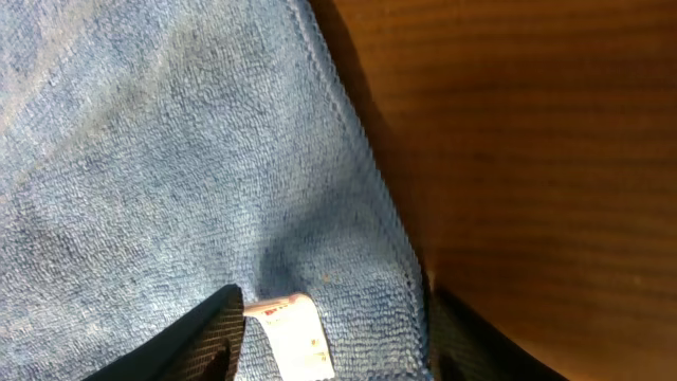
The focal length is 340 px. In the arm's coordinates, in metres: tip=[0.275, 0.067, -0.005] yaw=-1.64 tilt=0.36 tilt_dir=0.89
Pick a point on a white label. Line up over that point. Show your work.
White label: at (296, 333)
Going straight down, the gripper lands at: (339, 306)
Gap right in the image ≈ -0.013 m
Gap up in the image ≈ -0.011 m
Image right, in the arm's axes = (cos(yaw), sin(yaw)) = (cos(-1.64), sin(-1.64)) = (-0.069, -0.998)
Image up, in the arm's axes = (-sin(yaw), cos(yaw)) = (0.998, -0.069)
Move = gap right · image right + gap up · image up = -0.013 · (-0.069, -0.998) + (-0.011) · (0.998, -0.069) = (-0.010, 0.014) m
New position = tip + move = (0.275, 0.067) + (-0.010, 0.014) = (0.265, 0.081) m
Distance to move = √((-0.010)² + 0.014²) = 0.017 m
Already lined up (within 0.02 m)? 0.017 < 0.02, so yes
